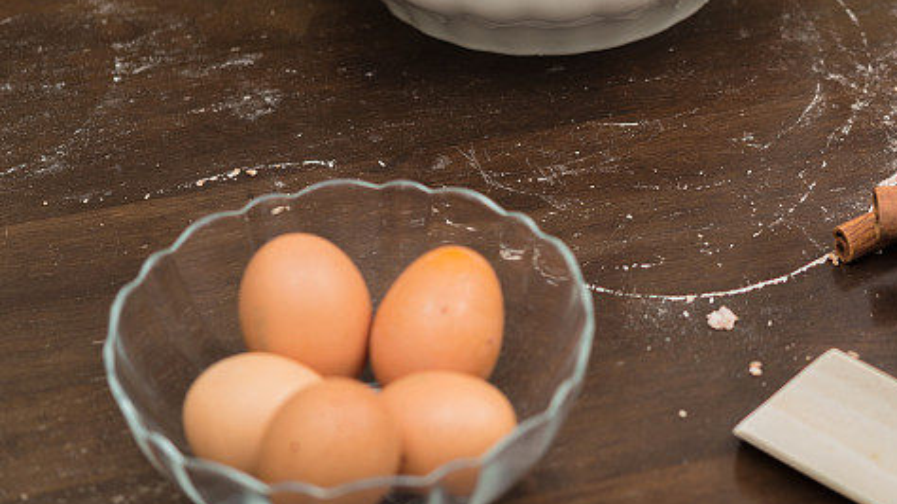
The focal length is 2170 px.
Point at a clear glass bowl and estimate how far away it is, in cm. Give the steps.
Location: (381, 249)
Edge pixels: (108, 366), (593, 324)
Apparent size = √((593 − 108)² + (366 − 324)²) = 487 px
Actual size ≈ 16.3 cm
Distance = focal length × actual size ÷ apparent size = 2170 × 16.3 ÷ 487 = 72.6 cm
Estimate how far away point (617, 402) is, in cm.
75.1
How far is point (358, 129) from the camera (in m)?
0.87
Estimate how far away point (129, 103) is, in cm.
88.3
